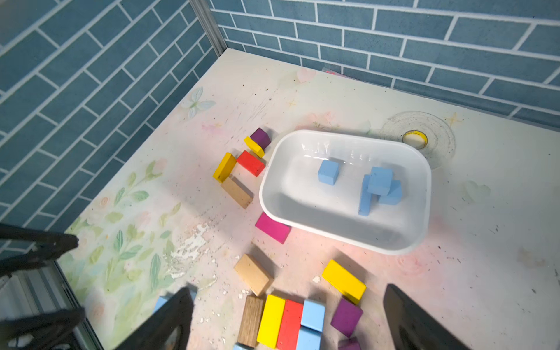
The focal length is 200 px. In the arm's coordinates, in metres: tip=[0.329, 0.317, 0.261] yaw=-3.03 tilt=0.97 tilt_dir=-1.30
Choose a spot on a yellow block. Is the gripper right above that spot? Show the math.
Yellow block: pixel (337, 276)
Going straight down, the gripper lands at: (318, 293)
Offset right in the picture ≈ 0.030 m
Offset up in the picture ≈ 0.021 m
Picture right, in the arm's axes = (cos(yaw), sin(yaw)) = (cos(-3.03), sin(-3.03)) = (-0.994, -0.111)
Picture up, in the arm's axes = (-sin(yaw), cos(yaw)) = (0.111, -0.994)
Move = offset right × picture right + offset up × picture up = 0.030 × (-0.994, -0.111) + 0.021 × (0.111, -0.994) = (-0.027, -0.024) m
Target = tip + move = (0.329, 0.317) + (-0.027, -0.024) = (0.302, 0.293) m
Distance to move = √((-0.027)² + (-0.024)²) = 0.036 m
Lined up (within 0.02 m)? 0.036 ≥ 0.02, so no
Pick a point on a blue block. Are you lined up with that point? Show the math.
Blue block: pixel (382, 174)
Going straight down, the gripper lands at: (318, 293)
Offset right in the picture ≈ 0.110 m
Offset up in the picture ≈ 0.151 m
Picture right, in the arm's axes = (cos(yaw), sin(yaw)) = (cos(-3.03), sin(-3.03)) = (-0.994, -0.111)
Picture up, in the arm's axes = (-sin(yaw), cos(yaw)) = (0.111, -0.994)
Move = offset right × picture right + offset up × picture up = 0.110 × (-0.994, -0.111) + 0.151 × (0.111, -0.994) = (-0.093, -0.162) m
Target = tip + move = (0.329, 0.317) + (-0.093, -0.162) = (0.236, 0.155) m
Distance to move = √((-0.093)² + (-0.162)²) = 0.187 m
Lined up (within 0.02 m)? 0.187 ≥ 0.02, so no
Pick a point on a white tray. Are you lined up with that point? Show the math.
White tray: pixel (304, 203)
Going straight down, the gripper lands at: (318, 293)
Offset right in the picture ≈ -0.017 m
Offset up in the picture ≈ 0.140 m
Picture right, in the arm's axes = (cos(yaw), sin(yaw)) = (cos(-3.03), sin(-3.03)) = (-0.994, -0.111)
Picture up, in the arm's axes = (-sin(yaw), cos(yaw)) = (0.111, -0.994)
Move = offset right × picture right + offset up × picture up = -0.017 × (-0.994, -0.111) + 0.140 × (0.111, -0.994) = (0.032, -0.137) m
Target = tip + move = (0.329, 0.317) + (0.032, -0.137) = (0.361, 0.180) m
Distance to move = √(0.032² + (-0.137)²) = 0.141 m
Lined up (within 0.02 m)? 0.141 ≥ 0.02, so no
